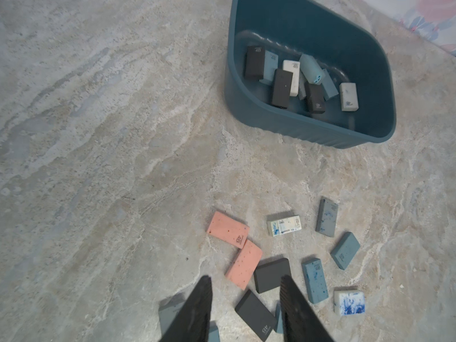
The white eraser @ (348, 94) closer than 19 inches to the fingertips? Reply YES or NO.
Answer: YES
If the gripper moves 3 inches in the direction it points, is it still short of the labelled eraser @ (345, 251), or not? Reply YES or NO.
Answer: YES
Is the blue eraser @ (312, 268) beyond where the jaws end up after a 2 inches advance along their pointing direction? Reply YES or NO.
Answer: YES
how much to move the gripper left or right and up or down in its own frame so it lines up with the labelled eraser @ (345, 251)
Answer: 5.3 inches right, 4.7 inches down
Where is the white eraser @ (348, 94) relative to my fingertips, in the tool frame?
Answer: 6.7 inches right, 2.1 inches up, 10.9 inches forward
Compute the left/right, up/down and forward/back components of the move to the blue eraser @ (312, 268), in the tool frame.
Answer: 3.2 inches right, 4.7 inches down, 4.0 inches forward
